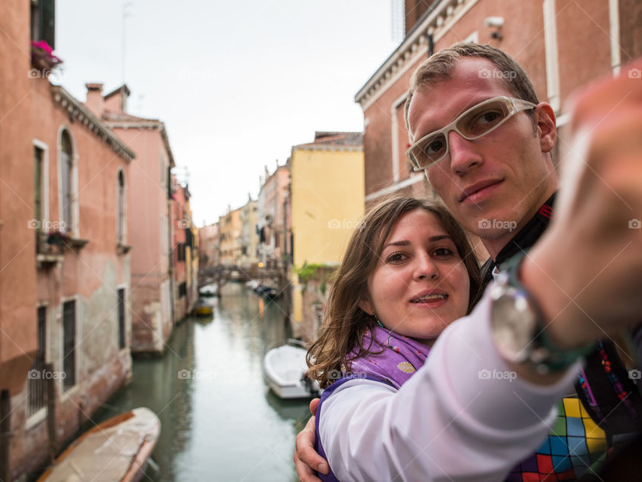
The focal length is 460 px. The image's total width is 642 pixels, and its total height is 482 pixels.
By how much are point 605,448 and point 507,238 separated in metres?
0.42

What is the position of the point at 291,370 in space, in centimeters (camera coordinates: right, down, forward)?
(-85, 375, 1328)

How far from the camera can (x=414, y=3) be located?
8504 millimetres

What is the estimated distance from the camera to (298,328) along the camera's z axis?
60.6ft

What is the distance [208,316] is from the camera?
2498 centimetres

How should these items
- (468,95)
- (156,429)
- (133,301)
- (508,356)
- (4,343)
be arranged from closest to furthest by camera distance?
1. (508,356)
2. (468,95)
3. (4,343)
4. (156,429)
5. (133,301)

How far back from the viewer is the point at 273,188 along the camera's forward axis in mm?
30293

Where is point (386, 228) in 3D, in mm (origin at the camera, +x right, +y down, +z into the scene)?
(169, -33, 1171)

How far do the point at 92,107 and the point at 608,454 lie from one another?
16.5 m

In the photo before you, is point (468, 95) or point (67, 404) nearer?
point (468, 95)

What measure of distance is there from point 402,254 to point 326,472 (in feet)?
1.70

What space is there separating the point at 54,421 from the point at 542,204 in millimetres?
8270

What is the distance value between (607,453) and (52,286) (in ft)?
27.1

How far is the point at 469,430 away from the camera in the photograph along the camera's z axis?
0.39 meters

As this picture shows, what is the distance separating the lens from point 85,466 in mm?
6807

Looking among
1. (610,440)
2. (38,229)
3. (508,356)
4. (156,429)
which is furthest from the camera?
(156,429)

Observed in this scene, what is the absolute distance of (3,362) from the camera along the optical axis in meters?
5.28

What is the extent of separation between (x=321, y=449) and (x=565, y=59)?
14.8 feet

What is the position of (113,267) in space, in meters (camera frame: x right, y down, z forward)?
(-4.91, 0.62, 10.90)

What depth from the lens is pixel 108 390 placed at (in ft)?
34.7

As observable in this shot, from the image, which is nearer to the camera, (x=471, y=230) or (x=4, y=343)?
(x=471, y=230)

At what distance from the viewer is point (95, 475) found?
663cm

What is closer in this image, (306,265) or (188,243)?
(306,265)
